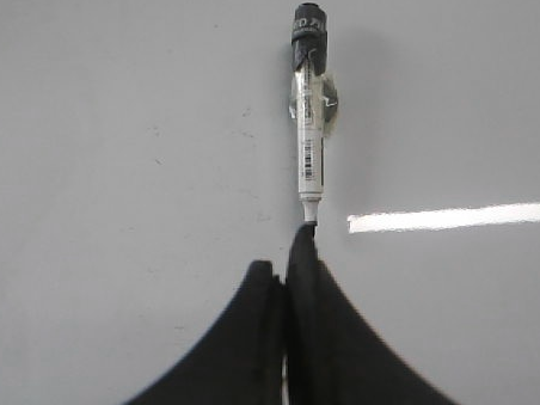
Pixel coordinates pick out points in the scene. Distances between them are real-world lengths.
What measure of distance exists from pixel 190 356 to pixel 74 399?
295 mm

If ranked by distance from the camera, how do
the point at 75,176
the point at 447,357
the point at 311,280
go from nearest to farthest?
the point at 311,280 → the point at 447,357 → the point at 75,176

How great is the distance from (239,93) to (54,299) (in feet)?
0.539

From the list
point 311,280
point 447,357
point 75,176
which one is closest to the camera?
point 311,280

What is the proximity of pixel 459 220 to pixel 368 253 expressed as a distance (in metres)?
0.057

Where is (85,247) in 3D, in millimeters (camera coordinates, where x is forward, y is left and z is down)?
(357, 110, 27)

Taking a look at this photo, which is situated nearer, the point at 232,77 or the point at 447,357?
the point at 447,357

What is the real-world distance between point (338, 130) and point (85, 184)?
0.517ft

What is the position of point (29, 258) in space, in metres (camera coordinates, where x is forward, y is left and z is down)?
(0.358, 0.143, 0.033)

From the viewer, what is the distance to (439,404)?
0.236ft

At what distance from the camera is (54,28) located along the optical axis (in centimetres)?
37.3

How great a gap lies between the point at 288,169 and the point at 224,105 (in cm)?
5.7

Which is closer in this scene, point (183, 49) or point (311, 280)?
point (311, 280)

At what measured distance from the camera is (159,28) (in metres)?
0.369

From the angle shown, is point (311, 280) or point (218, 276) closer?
point (311, 280)

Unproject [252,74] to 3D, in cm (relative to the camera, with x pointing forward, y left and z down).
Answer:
(36.3, 1.1, -8.0)

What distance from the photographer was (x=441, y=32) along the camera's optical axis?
358 millimetres

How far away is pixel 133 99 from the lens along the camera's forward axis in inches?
14.38

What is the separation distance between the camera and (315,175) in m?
0.333

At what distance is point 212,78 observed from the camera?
1.194ft

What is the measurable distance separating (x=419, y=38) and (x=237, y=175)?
14.2 centimetres

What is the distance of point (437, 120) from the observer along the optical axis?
1.154 ft

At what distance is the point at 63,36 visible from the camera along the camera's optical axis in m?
0.372
